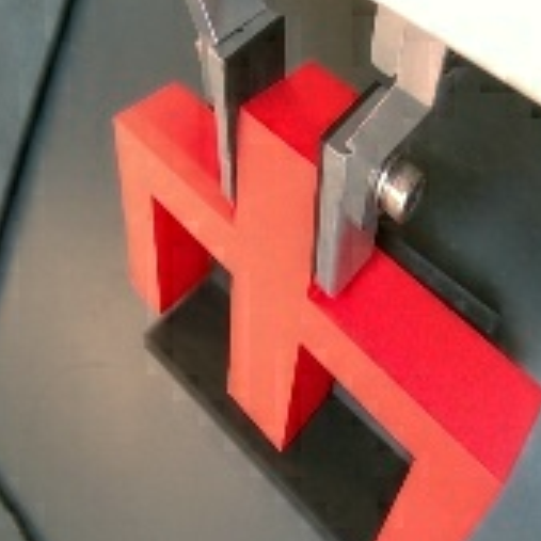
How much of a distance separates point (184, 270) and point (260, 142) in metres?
0.096

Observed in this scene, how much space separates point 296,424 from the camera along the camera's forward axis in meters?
0.192

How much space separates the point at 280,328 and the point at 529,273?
100 mm

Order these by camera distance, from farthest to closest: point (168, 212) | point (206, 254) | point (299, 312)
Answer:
point (206, 254) > point (168, 212) > point (299, 312)

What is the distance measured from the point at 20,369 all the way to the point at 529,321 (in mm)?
289

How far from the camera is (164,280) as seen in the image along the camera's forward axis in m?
0.214

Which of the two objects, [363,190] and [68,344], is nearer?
[363,190]

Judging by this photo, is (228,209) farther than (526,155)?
No

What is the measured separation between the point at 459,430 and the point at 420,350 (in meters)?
0.020

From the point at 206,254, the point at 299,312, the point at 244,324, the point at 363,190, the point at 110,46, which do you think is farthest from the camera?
the point at 110,46

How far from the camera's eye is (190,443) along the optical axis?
0.255 meters

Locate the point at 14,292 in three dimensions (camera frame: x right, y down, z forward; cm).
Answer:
(-16.5, 1.1, 31.9)

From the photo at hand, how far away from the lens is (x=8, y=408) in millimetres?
318

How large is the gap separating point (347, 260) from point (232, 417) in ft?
0.297

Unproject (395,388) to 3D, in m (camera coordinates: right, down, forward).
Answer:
(0.034, 0.024, 0.133)

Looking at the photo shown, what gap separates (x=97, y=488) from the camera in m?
0.282

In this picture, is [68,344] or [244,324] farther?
[68,344]

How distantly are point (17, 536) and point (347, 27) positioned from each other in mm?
290

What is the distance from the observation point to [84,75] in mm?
296

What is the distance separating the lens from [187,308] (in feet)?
0.763

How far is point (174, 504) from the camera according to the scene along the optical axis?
0.258 metres

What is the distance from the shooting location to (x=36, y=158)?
312 millimetres

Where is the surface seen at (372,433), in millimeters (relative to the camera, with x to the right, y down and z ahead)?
(43, 51, 206)
